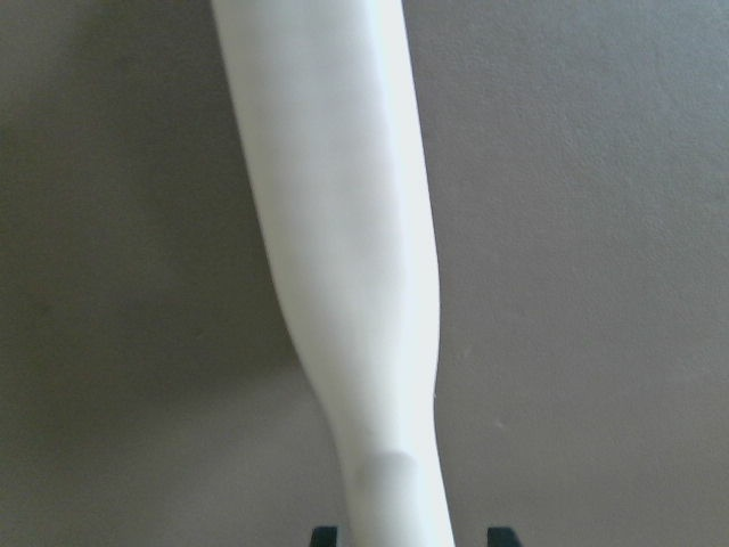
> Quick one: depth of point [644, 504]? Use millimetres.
194
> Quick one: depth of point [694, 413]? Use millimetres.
189
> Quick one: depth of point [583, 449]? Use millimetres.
190
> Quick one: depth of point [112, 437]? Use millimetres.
187
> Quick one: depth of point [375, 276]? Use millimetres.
113
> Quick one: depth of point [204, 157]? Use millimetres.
171
